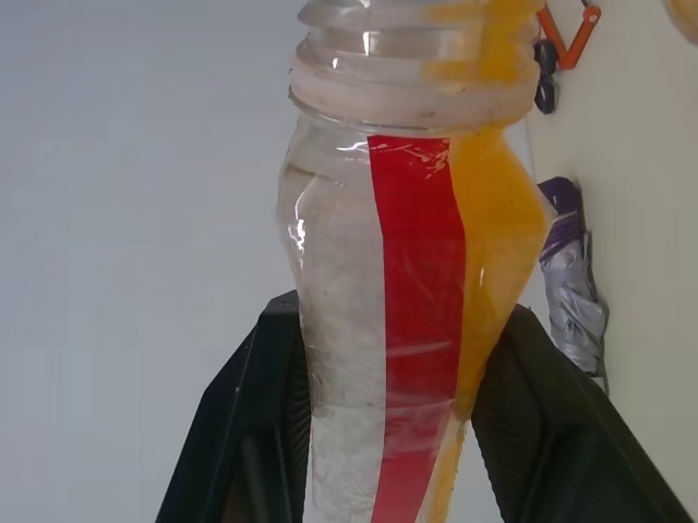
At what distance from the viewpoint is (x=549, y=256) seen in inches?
18.46

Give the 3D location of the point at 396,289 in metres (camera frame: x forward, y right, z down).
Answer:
(0.063, 0.007, 0.004)

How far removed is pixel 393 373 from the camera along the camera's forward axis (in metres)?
0.071

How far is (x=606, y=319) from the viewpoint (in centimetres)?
43.3

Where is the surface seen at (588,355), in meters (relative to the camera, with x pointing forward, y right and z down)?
(0.443, 0.244, 0.095)

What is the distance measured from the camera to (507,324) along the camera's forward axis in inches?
2.92

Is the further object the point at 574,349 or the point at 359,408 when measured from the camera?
the point at 574,349

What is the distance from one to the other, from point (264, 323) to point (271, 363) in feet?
0.035

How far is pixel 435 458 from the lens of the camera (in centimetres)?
8.8

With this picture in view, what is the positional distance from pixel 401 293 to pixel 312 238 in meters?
0.016

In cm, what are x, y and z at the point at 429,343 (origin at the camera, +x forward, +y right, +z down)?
(6.8, 1.2, 1.3)

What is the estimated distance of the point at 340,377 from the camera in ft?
0.246

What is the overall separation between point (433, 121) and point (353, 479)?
0.248 feet

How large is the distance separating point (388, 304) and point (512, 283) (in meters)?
0.020

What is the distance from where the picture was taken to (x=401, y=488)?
0.094 meters

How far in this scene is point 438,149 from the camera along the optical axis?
2.47 inches

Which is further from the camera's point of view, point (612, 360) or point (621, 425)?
point (612, 360)

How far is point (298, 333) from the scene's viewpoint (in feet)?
0.246

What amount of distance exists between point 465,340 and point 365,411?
2.3 cm

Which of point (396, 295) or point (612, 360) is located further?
point (612, 360)
